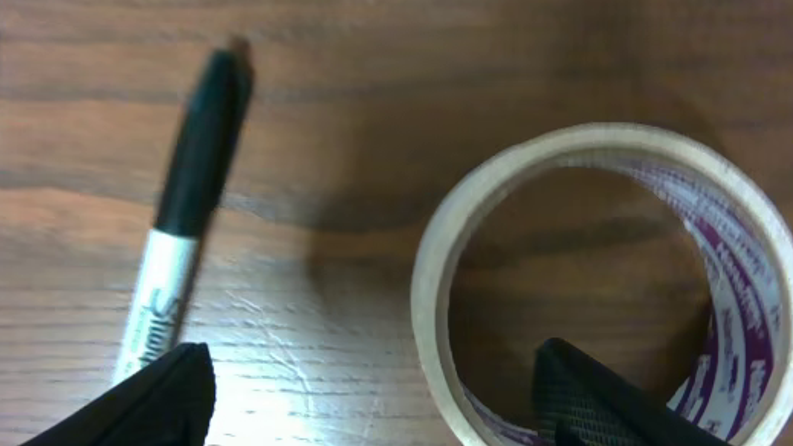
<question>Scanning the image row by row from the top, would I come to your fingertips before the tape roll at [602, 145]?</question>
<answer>no</answer>
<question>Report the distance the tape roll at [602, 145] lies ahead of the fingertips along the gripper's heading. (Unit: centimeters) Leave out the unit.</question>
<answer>3.7</answer>
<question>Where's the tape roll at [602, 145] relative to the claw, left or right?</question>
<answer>right</answer>
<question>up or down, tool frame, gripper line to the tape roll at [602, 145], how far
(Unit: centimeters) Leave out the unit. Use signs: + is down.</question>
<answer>-3.5</answer>
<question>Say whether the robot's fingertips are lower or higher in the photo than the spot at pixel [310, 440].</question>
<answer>higher</answer>
